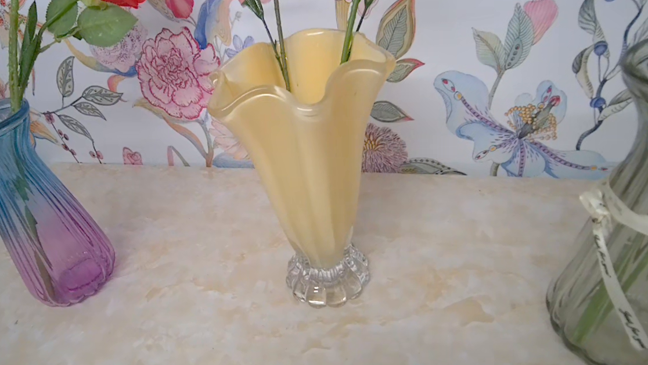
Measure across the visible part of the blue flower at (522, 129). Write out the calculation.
Real span ≈ 9.9 cm
Edge pixels: (518, 176), (526, 94)
Span in the image = √((526 − 518)² + (176 − 94)²) = 82 px
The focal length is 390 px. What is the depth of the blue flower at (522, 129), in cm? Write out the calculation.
Depth = focal length × real span / span in the image = 390 × 9.9 / 82 = 47.1 cm
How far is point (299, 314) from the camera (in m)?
0.409
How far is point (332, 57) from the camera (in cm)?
34.5
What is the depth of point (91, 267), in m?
0.486
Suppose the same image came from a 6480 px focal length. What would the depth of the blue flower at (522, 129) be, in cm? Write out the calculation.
Depth = focal length × real span / span in the image = 6480 × 9.9 / 82 = 782.3 cm
